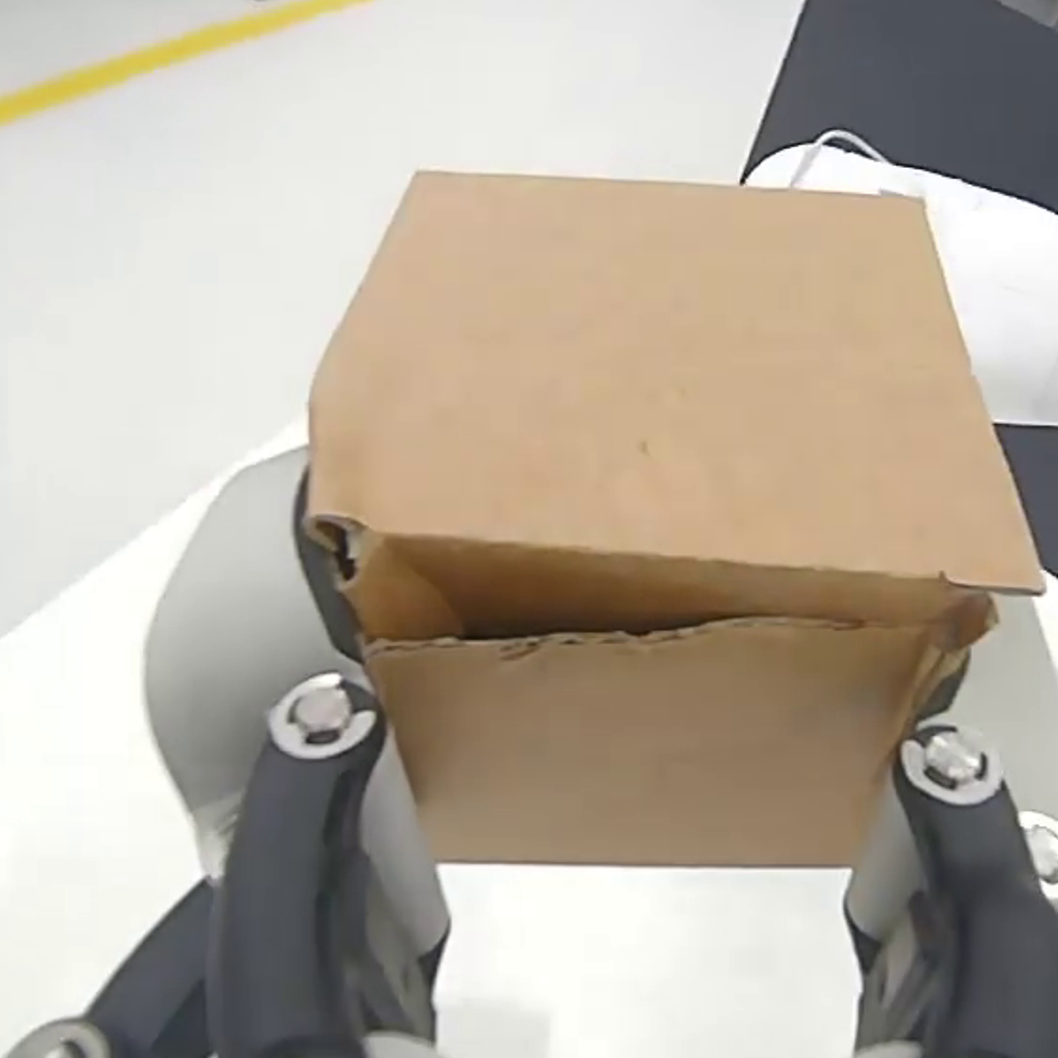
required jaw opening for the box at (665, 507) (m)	0.08
